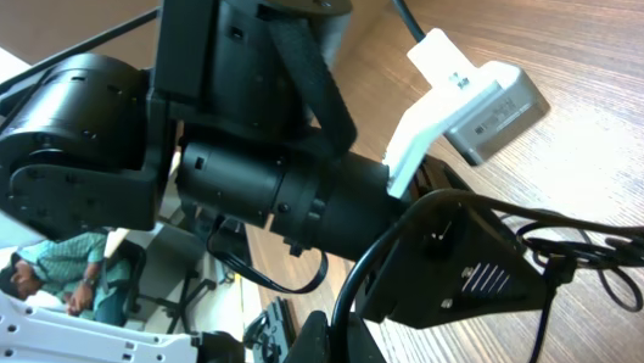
camera distance difference the surface at (x=90, y=239) vs the surface at (x=449, y=129) (centimeters) ... 204.6
the surface at (x=247, y=1) camera depth (centimeters) ... 14.0
the surface at (x=285, y=188) range from camera (centimeters) ... 18.7
the surface at (x=500, y=72) observed depth (centimeters) ... 16.7
Distance (the surface at (x=90, y=239), the surface at (x=247, y=1)) (centimeters) ... 245.7
the surface at (x=62, y=221) camera range (centimeters) ... 18.1
the surface at (x=434, y=18) depth from viewpoint (centimeters) ... 66.3
